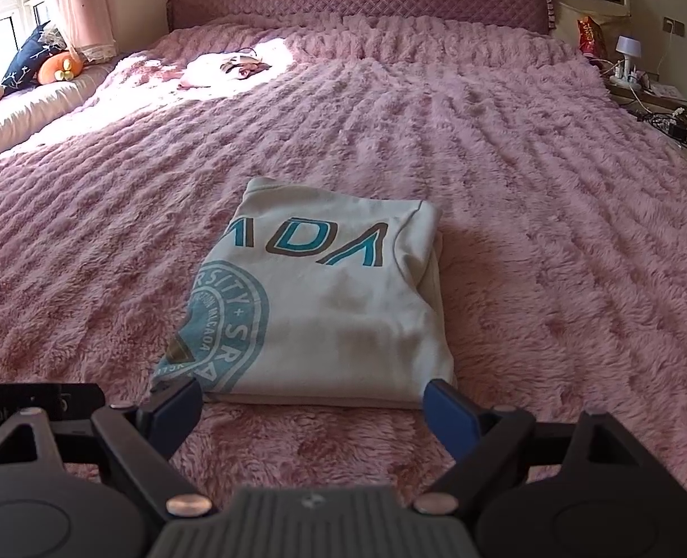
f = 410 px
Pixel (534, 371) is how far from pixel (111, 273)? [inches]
18.4
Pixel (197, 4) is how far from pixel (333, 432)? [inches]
93.5
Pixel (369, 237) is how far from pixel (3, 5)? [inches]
99.0
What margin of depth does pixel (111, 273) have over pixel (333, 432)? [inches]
6.4
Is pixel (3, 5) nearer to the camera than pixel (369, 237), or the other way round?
pixel (369, 237)
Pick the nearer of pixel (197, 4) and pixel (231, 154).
pixel (231, 154)
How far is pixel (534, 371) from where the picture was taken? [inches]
12.6
